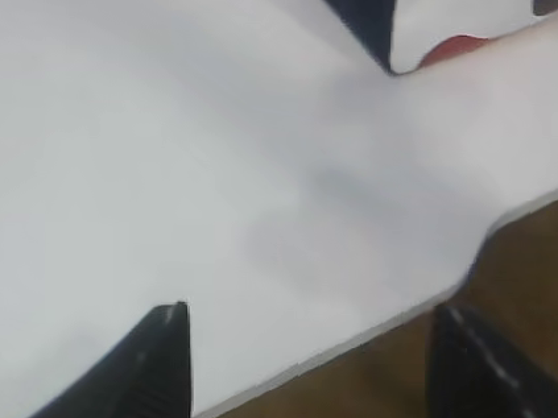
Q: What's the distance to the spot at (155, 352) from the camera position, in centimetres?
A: 9.9 cm
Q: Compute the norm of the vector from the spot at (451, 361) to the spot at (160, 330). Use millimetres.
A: 47 mm
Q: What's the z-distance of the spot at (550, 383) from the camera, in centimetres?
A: 8.8 cm
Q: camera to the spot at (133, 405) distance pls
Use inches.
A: 3.5 in
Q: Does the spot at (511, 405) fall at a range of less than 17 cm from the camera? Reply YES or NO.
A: YES
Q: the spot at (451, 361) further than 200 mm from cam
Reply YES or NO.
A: NO
